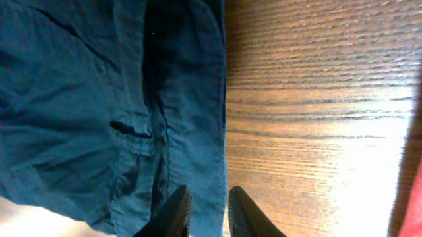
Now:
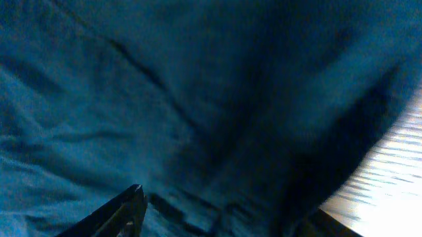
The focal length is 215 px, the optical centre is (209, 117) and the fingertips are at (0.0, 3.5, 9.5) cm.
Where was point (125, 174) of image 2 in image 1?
[93, 115]
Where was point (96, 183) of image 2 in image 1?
[74, 127]
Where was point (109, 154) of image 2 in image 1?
[74, 102]
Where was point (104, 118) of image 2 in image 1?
[60, 75]
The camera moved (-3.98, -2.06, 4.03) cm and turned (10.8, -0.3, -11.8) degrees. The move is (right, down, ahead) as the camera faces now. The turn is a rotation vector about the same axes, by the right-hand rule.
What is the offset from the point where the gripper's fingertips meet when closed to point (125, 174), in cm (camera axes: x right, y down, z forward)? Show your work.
Same point in image 1: (93, 115)
Lens distortion: small
Corrected for the turn = (93, 115) rotated by (-10.8, 0.3, 11.8) degrees = (92, 132)
Disparity in y = 132 - 174 = -42 px
Pixels from centre = 132 - 117 = 15 px
Depth = (focal length * move down - pixels from centre * move ahead) / disparity = (215 * (-2.06) - 15 * 4.03) / (-42) = (-442.9 - 60.45) / (-42) = -503.35 / (-42) = 12.0 cm
Right of the camera = (x - centre x) * depth / focal length = (125 - 209) * 12.0 / 215 = -4.7 cm
Down from the camera = (y - centre y) * depth / focal length = (174 - 117) * 12.0 / 215 = 3.2 cm
Offset = (right, down, depth) - fingertips = (-4.7, 3.2, 12.0) - (0.0, 3.5, 9.5) = (-4.7, -0.3, 2.5) cm
Is that point where the fingertips would close? no
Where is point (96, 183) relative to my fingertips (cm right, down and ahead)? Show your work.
Same point in image 1: (74, 127)
Lens distortion: small
Corrected for the turn = (74, 127) rotated by (-10.8, 0.3, 11.8) degrees = (70, 140)
Disparity in y = 140 - 183 = -43 px
Pixels from centre = 140 - 117 = 23 px
Depth = (focal length * move down - pixels from centre * move ahead) / disparity = (215 * (-2.06) - 23 * 4.03) / (-43) = (-442.9 - 92.69) / (-43) = -535.59 / (-43) = 12.5 cm
Right of the camera = (x - centre x) * depth / focal length = (96 - 209) * 12.5 / 215 = -6.6 cm
Down from the camera = (y - centre y) * depth / focal length = (183 - 117) * 12.5 / 215 = 3.8 cm
Offset = (right, down, depth) - fingertips = (-6.6, 3.8, 12.5) - (0.0, 3.5, 9.5) = (-6.6, 0.3, 3.0) cm
Is that point where the fingertips would close? no
